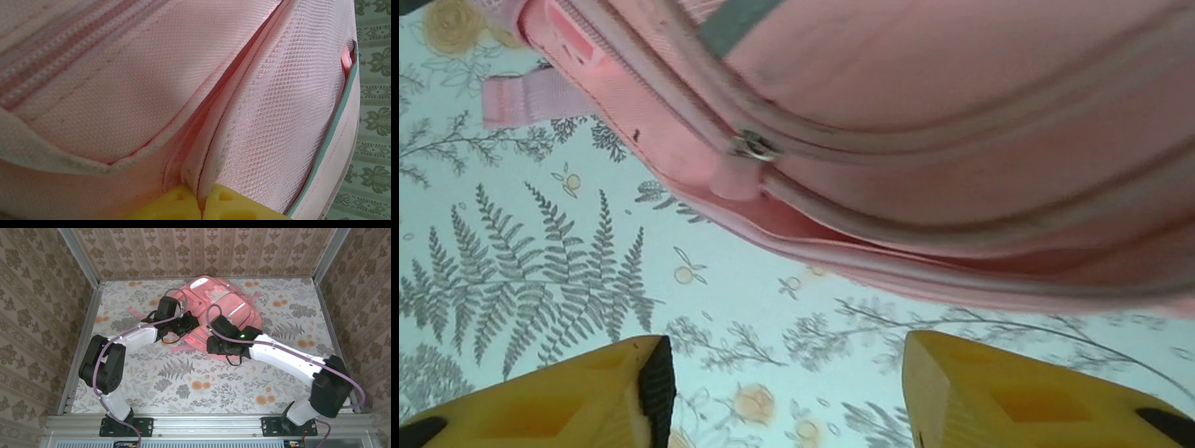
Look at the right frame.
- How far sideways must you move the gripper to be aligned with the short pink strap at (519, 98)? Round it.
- About 13 cm to the left, I think.
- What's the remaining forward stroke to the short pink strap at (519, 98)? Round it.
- 18 cm forward.
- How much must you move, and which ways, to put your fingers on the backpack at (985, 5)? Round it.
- That's 4 cm to the right, 6 cm up and 3 cm forward.
